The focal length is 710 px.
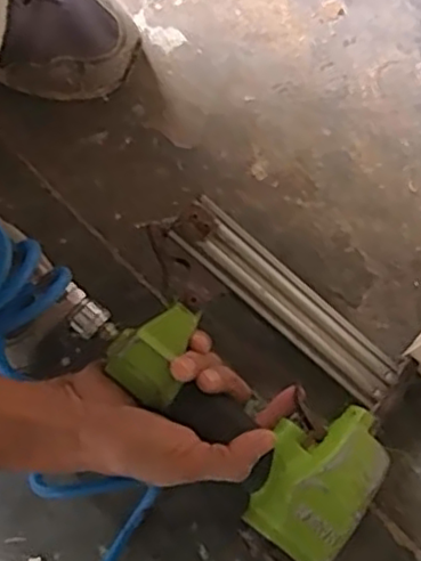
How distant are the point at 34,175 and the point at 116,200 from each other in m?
0.07

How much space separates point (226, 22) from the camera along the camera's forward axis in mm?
602

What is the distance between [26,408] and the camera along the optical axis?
436 mm

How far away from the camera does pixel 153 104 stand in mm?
589

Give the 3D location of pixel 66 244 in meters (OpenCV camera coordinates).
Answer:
(-0.109, -0.028, 0.563)

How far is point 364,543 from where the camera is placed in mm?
506

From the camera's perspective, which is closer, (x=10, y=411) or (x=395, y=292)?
(x=10, y=411)

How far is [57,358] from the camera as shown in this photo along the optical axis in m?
0.54

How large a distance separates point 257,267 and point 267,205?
3.34 inches

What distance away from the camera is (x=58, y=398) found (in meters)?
0.45

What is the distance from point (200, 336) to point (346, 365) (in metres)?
0.11

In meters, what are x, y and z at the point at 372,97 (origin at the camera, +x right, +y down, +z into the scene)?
(0.136, -0.154, 0.585)

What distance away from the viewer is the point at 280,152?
575 millimetres

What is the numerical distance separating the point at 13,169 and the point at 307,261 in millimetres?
241

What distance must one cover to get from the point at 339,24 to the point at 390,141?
11.3cm

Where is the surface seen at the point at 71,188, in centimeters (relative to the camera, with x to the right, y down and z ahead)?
(-10.7, -7.2, 57.4)

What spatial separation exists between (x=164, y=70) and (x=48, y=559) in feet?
1.26

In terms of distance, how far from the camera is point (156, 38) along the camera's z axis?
59.9 cm

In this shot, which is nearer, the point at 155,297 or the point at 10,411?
the point at 10,411

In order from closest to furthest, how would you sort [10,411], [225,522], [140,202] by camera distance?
[10,411] < [225,522] < [140,202]

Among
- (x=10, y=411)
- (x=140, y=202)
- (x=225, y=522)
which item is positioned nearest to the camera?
(x=10, y=411)

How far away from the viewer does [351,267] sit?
0.55 m

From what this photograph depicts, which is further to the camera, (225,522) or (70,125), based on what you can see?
(70,125)
